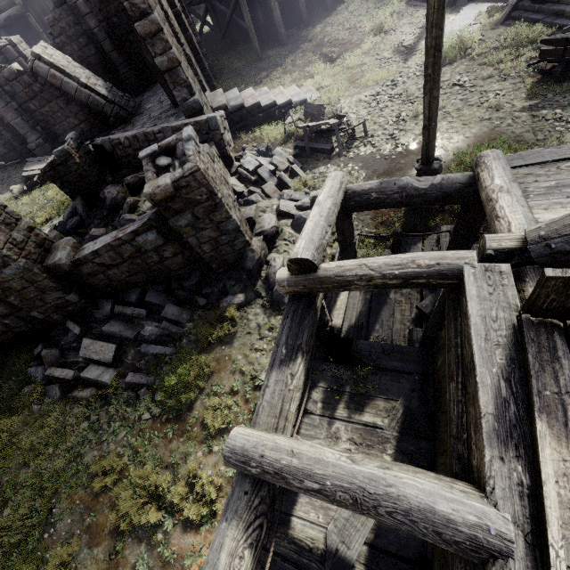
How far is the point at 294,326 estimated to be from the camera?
398cm

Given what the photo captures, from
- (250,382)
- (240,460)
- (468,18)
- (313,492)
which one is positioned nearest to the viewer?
(313,492)

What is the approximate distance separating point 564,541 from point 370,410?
3.68 meters

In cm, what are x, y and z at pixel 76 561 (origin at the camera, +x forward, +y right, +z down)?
(505, -370, 490)

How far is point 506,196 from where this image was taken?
3.36 meters

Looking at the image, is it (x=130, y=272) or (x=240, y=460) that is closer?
(x=240, y=460)

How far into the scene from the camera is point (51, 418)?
673cm

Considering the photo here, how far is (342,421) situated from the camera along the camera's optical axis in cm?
518

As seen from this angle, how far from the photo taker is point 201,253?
292 inches

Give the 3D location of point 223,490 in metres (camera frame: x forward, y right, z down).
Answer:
(5.23, -1.14, 3.77)

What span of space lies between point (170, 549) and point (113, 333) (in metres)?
4.78

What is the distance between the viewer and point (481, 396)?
2.19 meters

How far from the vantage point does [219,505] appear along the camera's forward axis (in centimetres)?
511

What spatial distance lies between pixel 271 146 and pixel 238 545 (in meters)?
11.9

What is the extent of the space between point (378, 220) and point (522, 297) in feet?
19.5

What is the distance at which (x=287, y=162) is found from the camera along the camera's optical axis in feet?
36.4

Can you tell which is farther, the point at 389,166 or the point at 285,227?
the point at 389,166

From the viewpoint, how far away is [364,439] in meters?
4.88

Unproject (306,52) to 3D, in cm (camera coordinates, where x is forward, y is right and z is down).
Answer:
(1911, 146, -1556)

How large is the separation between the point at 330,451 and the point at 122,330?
6.67m

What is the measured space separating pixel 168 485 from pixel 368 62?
18258 mm

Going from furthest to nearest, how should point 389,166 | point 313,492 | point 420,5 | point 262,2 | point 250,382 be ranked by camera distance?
point 262,2
point 420,5
point 389,166
point 250,382
point 313,492

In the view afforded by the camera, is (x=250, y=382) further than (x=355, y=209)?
Yes
